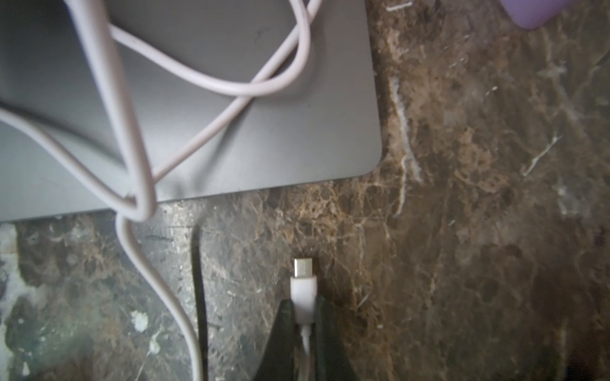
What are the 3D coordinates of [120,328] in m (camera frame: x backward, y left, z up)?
(-0.099, 0.085, -0.061)

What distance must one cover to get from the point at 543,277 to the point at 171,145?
0.17 meters

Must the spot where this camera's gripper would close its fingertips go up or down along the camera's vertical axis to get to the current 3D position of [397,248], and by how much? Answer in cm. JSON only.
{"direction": "up", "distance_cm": 2.5}

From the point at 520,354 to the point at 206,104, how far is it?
173 mm

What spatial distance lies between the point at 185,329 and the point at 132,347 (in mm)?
27

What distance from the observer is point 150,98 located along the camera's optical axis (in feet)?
0.29

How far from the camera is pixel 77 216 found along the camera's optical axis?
0.10m

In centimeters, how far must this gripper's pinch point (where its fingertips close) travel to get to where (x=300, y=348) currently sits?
1.6

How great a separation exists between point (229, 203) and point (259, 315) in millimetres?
51

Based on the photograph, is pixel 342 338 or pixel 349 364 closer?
pixel 349 364

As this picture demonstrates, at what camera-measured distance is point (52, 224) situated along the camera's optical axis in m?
0.10

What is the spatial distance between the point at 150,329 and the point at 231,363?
0.133 feet

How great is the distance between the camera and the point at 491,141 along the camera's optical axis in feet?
0.33

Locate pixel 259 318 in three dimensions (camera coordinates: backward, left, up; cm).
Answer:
(-9.9, 2.1, -5.6)

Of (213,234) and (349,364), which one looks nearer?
(349,364)

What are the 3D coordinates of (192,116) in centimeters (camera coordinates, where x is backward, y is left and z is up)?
(-8.7, 4.6, 2.8)

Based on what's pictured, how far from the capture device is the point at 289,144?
0.09 metres

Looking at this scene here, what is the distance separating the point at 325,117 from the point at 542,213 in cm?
11.0

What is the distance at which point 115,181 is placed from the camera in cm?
8.7

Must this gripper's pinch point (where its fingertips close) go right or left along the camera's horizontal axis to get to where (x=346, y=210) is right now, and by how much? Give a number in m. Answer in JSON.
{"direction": "right", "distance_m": 0.019}

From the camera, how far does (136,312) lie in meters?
0.10

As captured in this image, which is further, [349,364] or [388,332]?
[388,332]

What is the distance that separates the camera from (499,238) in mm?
99

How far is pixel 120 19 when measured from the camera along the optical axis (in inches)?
3.47

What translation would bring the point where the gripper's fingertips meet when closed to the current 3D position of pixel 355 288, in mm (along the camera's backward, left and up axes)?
(-4, -23, 8)
